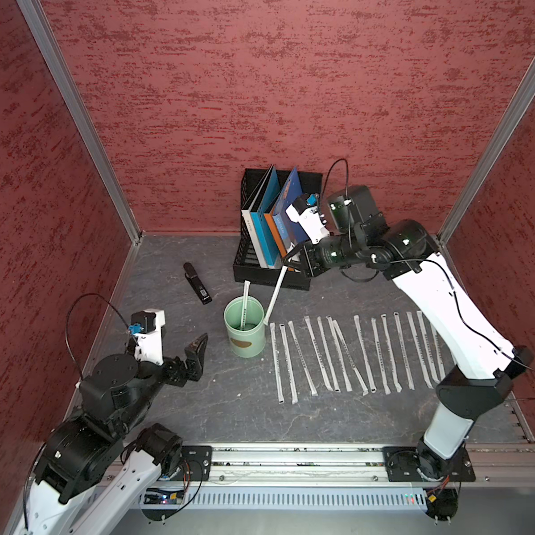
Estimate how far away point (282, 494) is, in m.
0.721
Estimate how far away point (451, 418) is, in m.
0.554
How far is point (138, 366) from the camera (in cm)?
54.7
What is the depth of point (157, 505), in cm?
73.4
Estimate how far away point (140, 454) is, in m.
0.640
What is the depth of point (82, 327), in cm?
93.8
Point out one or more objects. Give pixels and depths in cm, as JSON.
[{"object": "green cup", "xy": [248, 343], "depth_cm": 85.9}, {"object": "fourteenth wrapped straw", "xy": [292, 391], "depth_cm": 86.1}, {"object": "seventeenth wrapped straw", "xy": [247, 284], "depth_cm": 85.4}, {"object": "fifteenth wrapped straw", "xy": [279, 383], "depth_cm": 87.8}, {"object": "thirteenth wrapped straw", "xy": [311, 384], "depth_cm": 87.3}, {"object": "aluminium front rail", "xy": [234, 465], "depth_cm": 76.6}]
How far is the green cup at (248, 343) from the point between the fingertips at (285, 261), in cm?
30.2
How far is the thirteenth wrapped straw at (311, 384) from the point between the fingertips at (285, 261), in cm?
39.6
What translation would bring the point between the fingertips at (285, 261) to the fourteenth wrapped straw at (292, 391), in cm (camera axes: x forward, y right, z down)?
19.1, 2.4, 34.5
